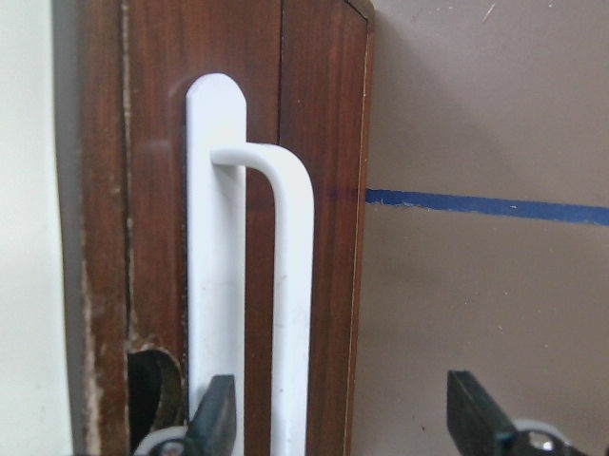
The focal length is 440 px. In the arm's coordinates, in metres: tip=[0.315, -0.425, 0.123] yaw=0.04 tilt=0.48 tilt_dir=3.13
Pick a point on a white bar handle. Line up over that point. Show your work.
White bar handle: pixel (221, 154)
Where the gripper would land: (339, 388)
Error right in the image ≈ -0.023 m
Error up in the image ≈ 0.084 m
Image right, in the arm's axes = (cos(yaw), sin(yaw)) = (cos(0.04), sin(0.04)) = (0.999, 0.040)
Image up, in the arm's axes = (-sin(yaw), cos(yaw)) = (-0.040, 0.999)
Move = error right × image right + error up × image up = -0.023 × (0.999, 0.040) + 0.084 × (-0.040, 0.999) = (-0.026, 0.083) m
New position = tip + move = (0.315, -0.425) + (-0.026, 0.083) = (0.289, -0.342) m
Distance to move = √((-0.026)² + 0.083²) = 0.087 m
Lined up before moving (within 0.02 m)? 0.087 ≥ 0.02, so no
